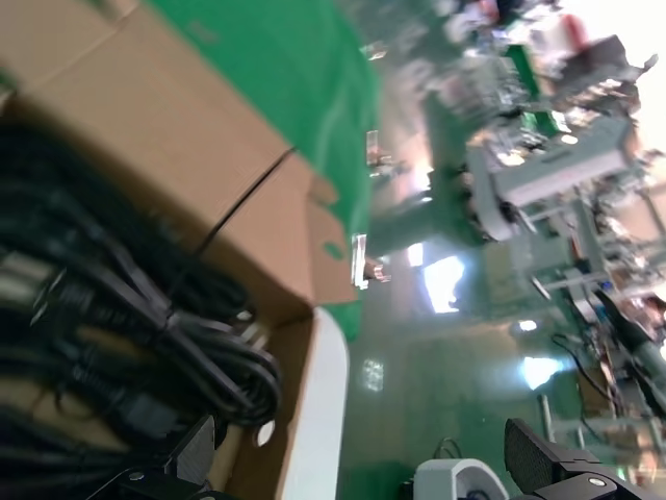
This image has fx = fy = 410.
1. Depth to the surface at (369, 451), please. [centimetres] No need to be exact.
43 centimetres
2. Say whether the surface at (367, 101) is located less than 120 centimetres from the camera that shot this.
yes
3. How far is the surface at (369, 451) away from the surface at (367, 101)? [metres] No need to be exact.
0.54 metres
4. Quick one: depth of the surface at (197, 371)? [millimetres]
223 millimetres
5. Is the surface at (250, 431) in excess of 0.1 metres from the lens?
yes
